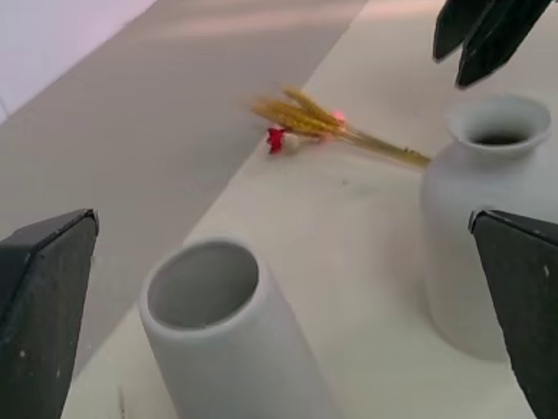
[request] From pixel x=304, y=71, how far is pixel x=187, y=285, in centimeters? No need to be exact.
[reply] 44 cm.
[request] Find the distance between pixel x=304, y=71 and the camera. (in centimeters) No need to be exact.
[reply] 64 cm.
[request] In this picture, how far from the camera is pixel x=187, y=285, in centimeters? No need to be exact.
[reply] 24 cm.
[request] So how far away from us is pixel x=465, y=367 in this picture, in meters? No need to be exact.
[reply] 0.32 m.
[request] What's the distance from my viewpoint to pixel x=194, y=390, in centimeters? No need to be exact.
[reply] 23 cm.
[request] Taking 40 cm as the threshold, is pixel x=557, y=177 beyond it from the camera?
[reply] No.
